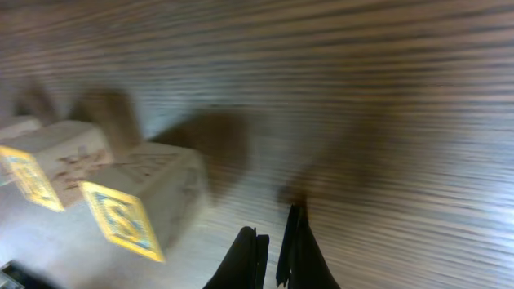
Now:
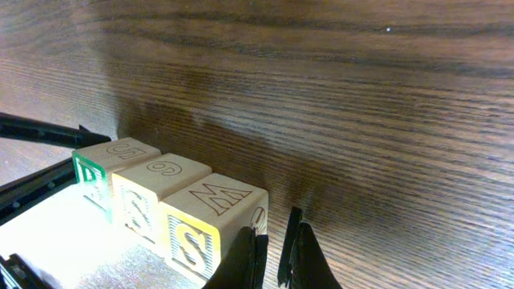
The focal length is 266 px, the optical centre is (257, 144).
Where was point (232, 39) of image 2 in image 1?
out of view
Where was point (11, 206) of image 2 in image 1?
out of view
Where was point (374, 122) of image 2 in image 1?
[159, 36]
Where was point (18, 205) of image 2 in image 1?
out of view
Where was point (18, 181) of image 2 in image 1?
out of view
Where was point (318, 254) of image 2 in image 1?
on the gripper
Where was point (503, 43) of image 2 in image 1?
out of view
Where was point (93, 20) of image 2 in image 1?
out of view
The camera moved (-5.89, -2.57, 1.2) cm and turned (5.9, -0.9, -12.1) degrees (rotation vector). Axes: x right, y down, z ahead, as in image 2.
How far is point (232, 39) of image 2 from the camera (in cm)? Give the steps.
In image 1: out of view, so can't triangulate
Estimated depth ≈ 9.8 cm
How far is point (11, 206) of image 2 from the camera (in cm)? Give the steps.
In image 1: out of view, so can't triangulate
Estimated depth ≈ 11.8 cm
